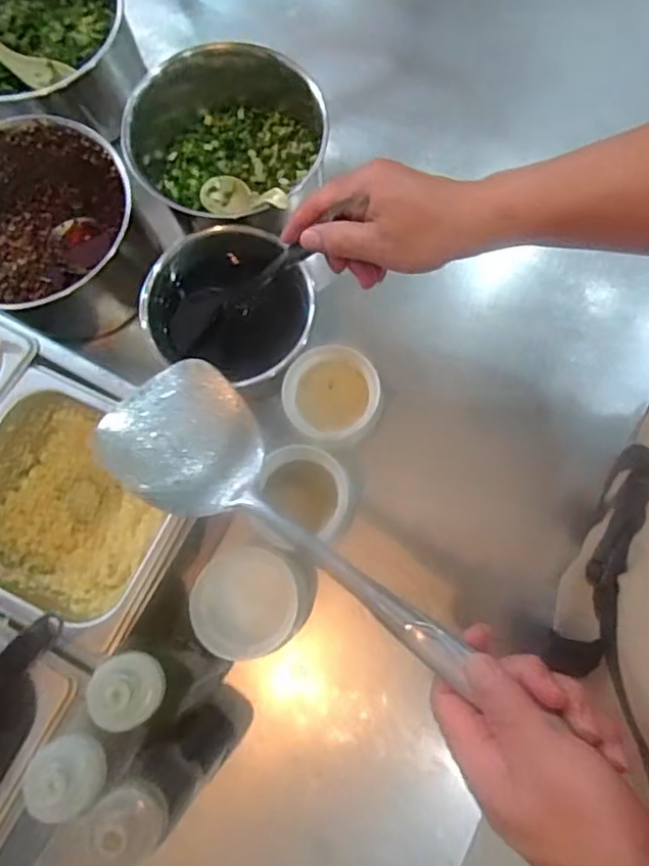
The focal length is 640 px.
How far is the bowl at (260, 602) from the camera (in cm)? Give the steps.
Edge pixels: (188, 595), (316, 595)
Physical size ≈ 10.4 cm
Apparent size = 316 - 188 = 128 px
Depth = focal length * physical size / apparent size = 640 * 10.4 / 128 = 52.0 cm
